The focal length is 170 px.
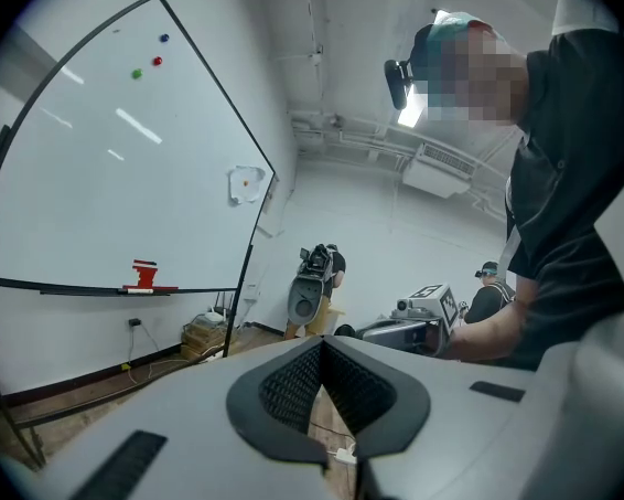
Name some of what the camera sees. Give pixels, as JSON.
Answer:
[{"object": "board", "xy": [111, 156]}, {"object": "low red strip", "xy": [162, 288]}]

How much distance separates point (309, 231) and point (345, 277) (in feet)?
2.997

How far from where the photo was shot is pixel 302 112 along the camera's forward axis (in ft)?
6.292

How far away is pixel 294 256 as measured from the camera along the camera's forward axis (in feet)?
8.371

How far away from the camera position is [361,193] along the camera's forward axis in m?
2.661

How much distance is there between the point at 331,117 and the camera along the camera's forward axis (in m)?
1.784

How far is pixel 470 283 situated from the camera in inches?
85.80

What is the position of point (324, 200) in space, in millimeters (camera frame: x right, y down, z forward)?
(207, -828, 2703)

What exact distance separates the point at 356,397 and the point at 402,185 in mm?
3231

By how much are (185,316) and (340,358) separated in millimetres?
1786

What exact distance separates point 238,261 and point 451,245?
10.337ft

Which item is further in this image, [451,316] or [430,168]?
[430,168]

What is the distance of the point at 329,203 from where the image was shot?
2683 millimetres

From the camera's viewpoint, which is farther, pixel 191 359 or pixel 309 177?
pixel 309 177

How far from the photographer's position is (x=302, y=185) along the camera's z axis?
2800mm

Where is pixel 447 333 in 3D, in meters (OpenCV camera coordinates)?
(0.200, 0.125, 0.188)

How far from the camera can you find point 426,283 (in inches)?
89.59

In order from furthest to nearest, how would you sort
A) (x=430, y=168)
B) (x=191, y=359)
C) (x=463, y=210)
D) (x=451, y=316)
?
(x=463, y=210) → (x=430, y=168) → (x=191, y=359) → (x=451, y=316)
